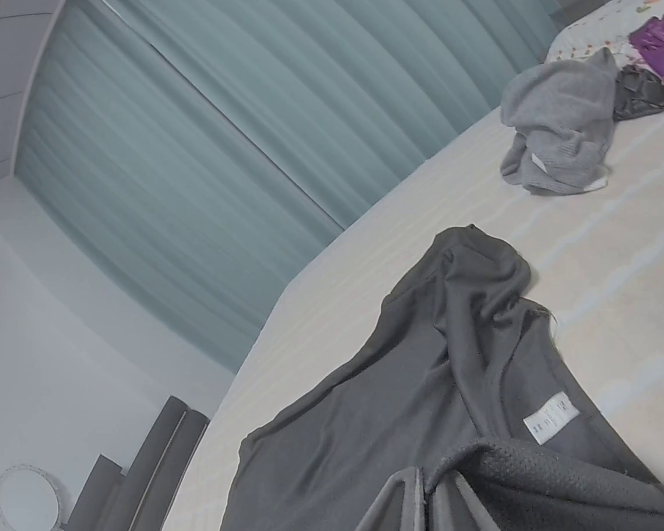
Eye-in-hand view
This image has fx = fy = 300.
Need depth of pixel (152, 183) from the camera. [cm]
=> 182.1 cm.
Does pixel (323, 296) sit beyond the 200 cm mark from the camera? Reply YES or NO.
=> NO.
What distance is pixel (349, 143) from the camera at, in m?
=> 1.483 m.
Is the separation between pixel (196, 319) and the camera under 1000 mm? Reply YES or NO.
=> NO.
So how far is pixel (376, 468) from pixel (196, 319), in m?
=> 2.355 m.
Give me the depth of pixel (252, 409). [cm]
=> 61.2 cm.
